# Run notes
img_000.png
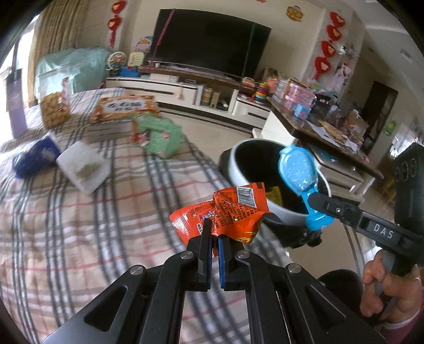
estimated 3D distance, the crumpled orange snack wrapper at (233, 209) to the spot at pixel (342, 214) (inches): 4
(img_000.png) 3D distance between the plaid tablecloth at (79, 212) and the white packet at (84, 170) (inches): 2
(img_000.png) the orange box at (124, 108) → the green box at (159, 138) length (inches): 7
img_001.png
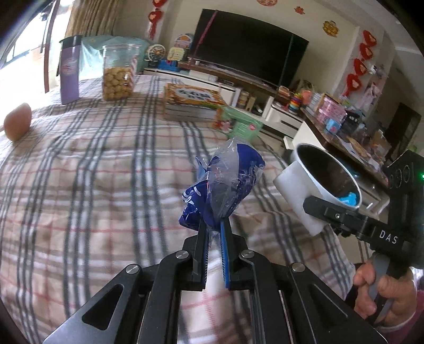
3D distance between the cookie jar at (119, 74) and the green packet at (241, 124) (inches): 12
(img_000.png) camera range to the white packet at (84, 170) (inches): 6
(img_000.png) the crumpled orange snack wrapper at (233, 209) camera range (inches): 4
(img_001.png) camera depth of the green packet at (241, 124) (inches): 11
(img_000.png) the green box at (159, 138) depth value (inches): 9
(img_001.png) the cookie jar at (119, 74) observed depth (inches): 11
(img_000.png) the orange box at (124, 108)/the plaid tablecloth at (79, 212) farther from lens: orange box
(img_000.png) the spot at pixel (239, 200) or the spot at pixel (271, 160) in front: spot at pixel (239, 200)
